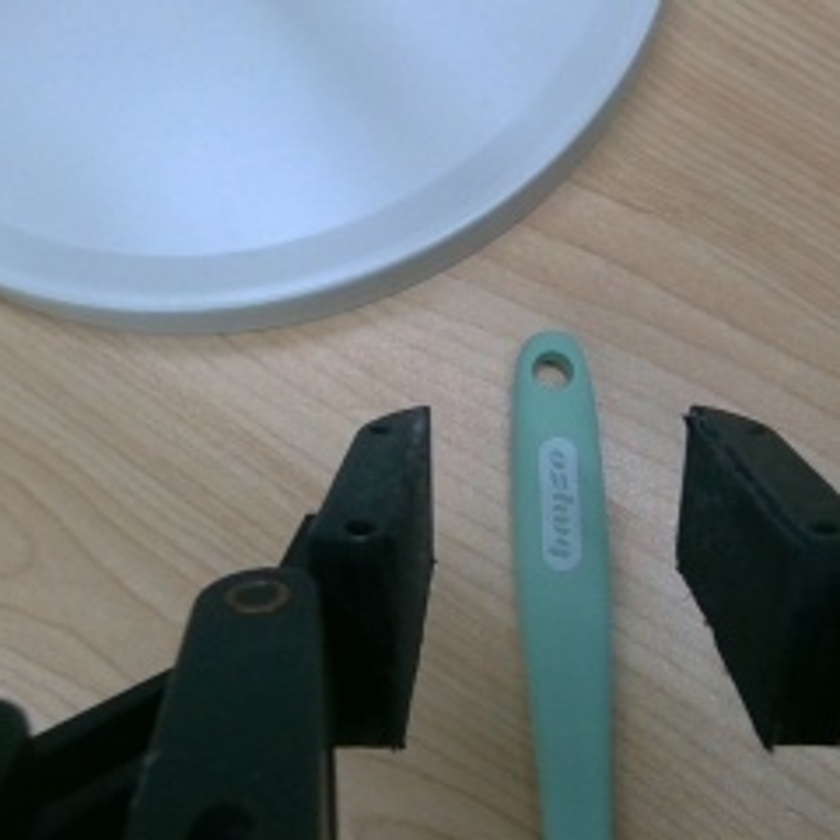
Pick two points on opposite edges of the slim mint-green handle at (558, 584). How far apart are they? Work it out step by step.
True size ≈ 1.7 cm
Edge pixels: (514, 587), (609, 582)
Size in pixels = sqrt((609 - 514)^2 + (587 - 582)^2) = 95 px
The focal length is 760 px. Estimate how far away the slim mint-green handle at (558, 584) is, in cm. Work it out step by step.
Depth = focal length * true size / size in pixels = 760 * 1.7 / 95 = 13.6 cm
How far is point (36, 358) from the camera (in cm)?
15.8
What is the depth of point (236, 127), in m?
0.158
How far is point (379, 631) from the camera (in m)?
0.076
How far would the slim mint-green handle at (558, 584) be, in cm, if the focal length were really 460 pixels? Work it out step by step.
Depth = focal length * true size / size in pixels = 460 * 1.7 / 95 = 8.2 cm
